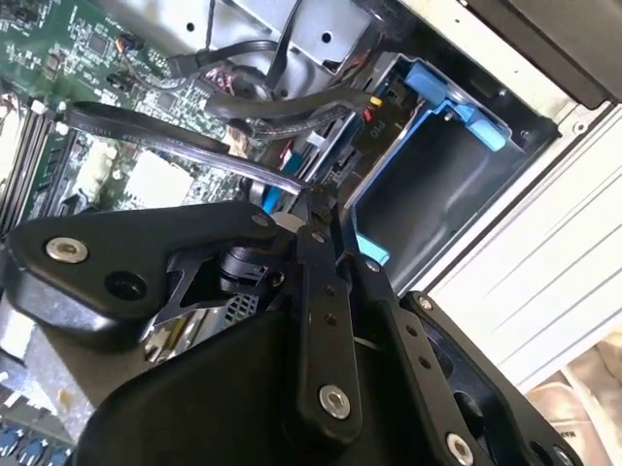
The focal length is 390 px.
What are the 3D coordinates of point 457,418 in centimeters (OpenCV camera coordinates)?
(2.7, 3.4, 7.0)

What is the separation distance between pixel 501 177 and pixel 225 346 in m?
0.145

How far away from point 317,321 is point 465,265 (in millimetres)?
315

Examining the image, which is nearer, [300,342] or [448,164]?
[300,342]

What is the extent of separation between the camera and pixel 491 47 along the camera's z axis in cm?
13.1

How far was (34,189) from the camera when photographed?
30.2 cm

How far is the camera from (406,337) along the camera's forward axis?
87 millimetres

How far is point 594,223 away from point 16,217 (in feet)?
1.651

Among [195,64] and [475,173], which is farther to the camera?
[195,64]

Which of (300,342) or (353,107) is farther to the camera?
(353,107)

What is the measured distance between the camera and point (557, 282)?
36.3cm

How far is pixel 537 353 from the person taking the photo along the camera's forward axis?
405mm

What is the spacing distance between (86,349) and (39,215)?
1.076 feet

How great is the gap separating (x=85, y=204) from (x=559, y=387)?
0.630 m

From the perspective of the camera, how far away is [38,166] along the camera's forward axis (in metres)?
0.288

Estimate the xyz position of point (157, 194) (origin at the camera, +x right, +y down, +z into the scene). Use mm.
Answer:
(-125, -31, 317)

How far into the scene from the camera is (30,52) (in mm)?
280

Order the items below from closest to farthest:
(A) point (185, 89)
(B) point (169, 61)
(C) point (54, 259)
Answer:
(C) point (54, 259) < (B) point (169, 61) < (A) point (185, 89)

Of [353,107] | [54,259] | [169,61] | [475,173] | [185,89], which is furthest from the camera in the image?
[185,89]

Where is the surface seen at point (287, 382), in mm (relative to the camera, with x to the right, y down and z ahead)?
(-4, 27, 69)

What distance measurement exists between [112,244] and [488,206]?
14.5 centimetres

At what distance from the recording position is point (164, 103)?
291 mm

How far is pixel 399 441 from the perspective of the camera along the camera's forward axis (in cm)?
6.9
